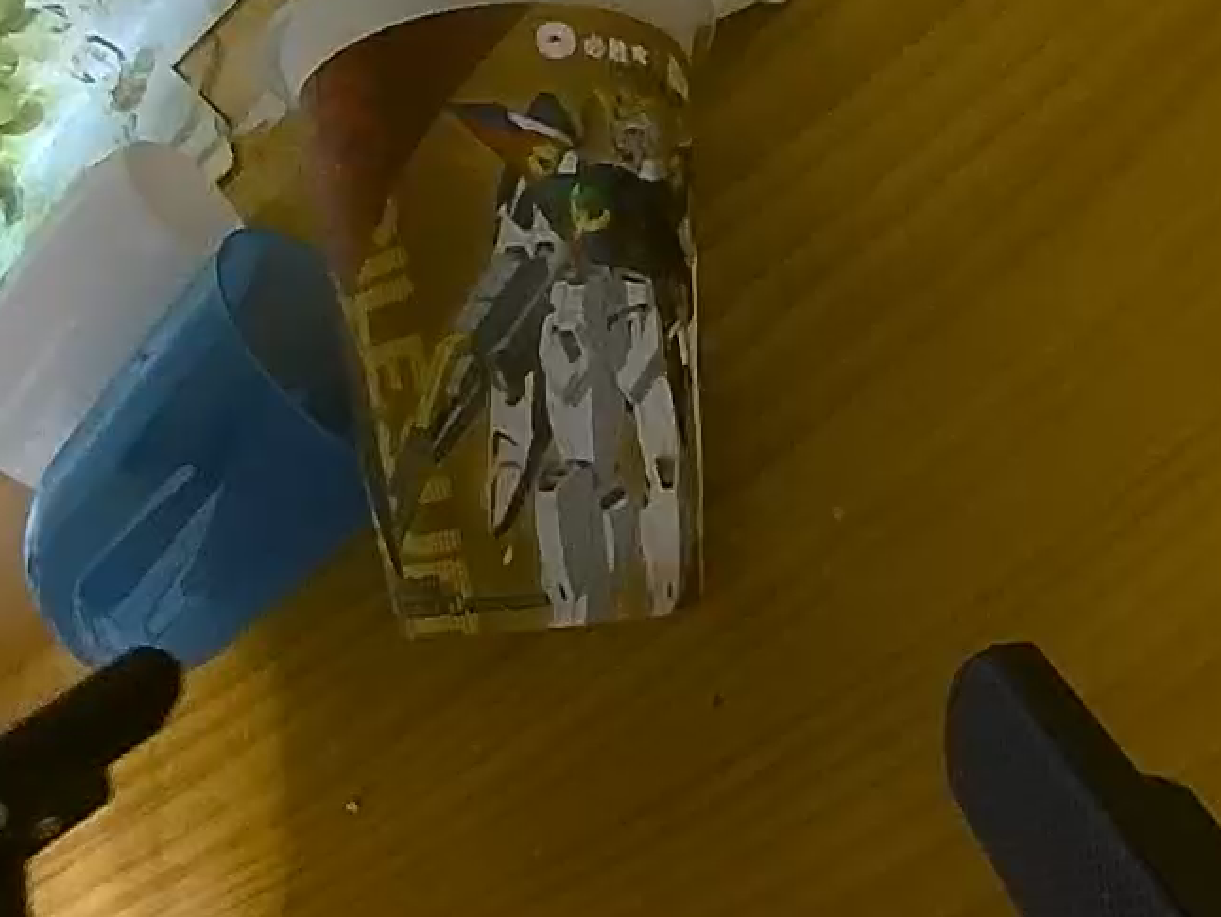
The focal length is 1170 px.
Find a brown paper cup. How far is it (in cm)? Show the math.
Position in the image: (496, 150)
Edges: (338, 289), (697, 270)
Size in the image = sqrt((697 - 338)^2 + (289 - 270)^2) = 360 px
Physical size: about 6.2 cm
Distance = focal length * physical size / size in the image = 1170 * 6.2 / 360 = 20.1 cm
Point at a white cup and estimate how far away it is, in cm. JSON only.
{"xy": [138, 218], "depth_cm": 29.7}
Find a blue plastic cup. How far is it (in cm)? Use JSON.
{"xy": [212, 483], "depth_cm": 24.9}
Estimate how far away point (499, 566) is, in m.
0.18
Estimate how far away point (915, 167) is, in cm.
21.4
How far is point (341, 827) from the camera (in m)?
0.26
